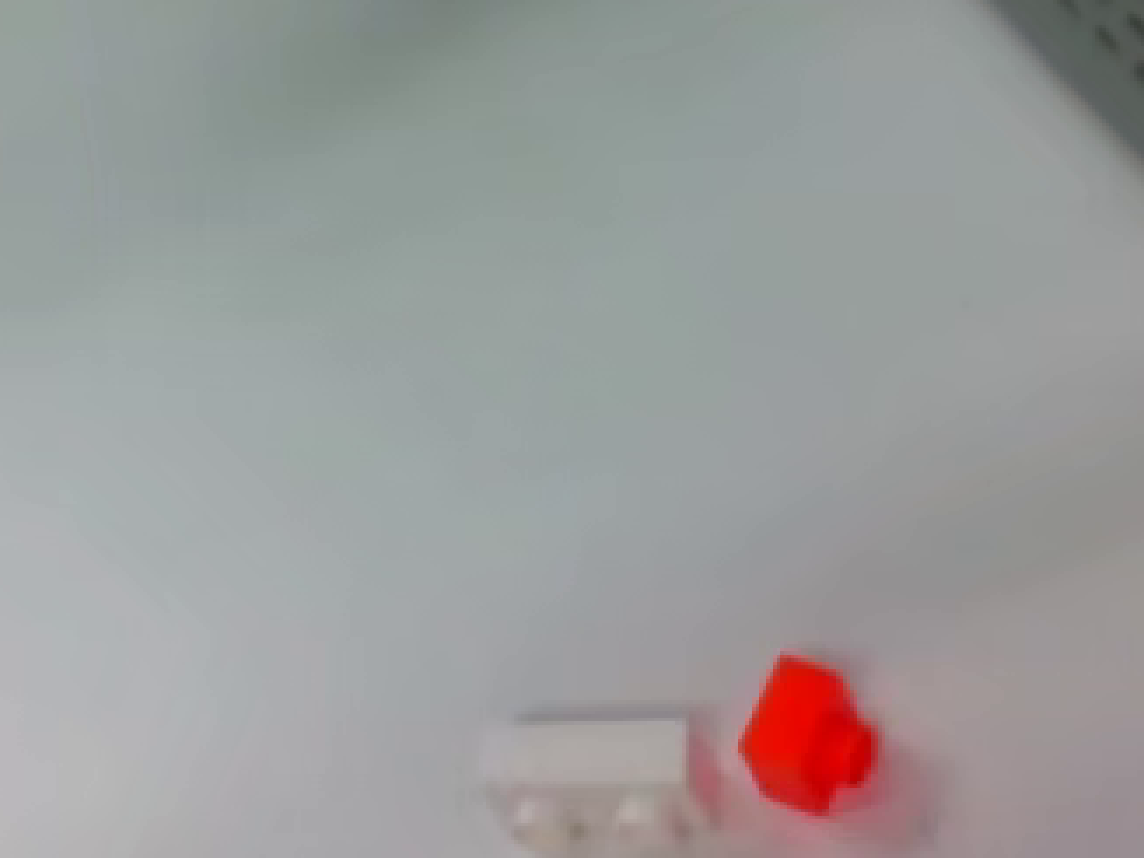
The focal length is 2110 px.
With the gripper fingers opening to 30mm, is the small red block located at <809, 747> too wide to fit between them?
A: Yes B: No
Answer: B
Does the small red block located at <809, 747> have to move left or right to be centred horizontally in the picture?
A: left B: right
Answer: A
